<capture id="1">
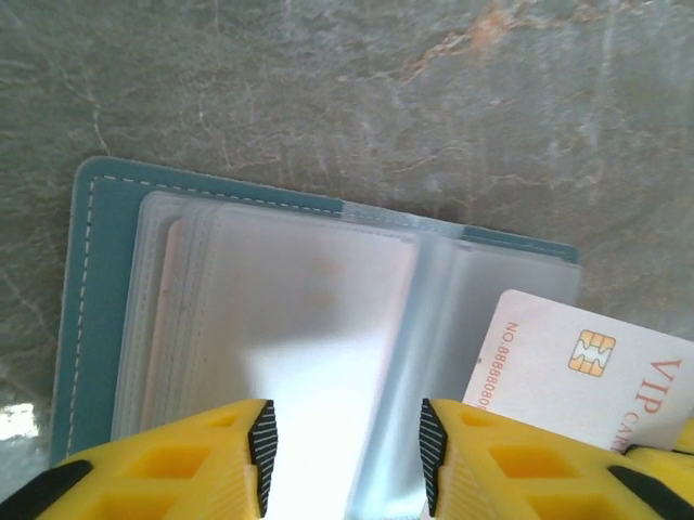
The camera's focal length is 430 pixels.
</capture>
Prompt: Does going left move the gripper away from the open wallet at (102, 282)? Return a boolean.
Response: false

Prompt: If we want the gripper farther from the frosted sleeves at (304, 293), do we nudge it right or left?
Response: right

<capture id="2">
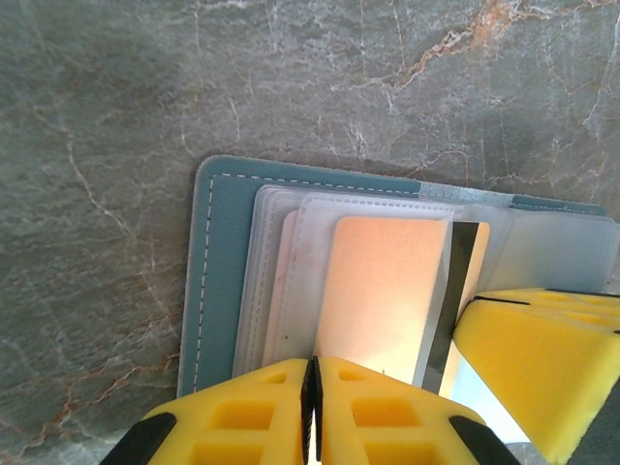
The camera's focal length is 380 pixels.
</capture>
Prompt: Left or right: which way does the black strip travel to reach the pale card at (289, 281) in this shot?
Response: left

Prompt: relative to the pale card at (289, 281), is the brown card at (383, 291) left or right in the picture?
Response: right

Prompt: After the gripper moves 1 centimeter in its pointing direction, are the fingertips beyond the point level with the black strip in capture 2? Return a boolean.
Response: false

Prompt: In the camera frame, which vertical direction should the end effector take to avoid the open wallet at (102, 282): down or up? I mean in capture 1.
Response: down

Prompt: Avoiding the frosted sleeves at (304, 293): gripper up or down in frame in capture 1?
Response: down

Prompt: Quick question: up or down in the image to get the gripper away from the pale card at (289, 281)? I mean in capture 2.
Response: down

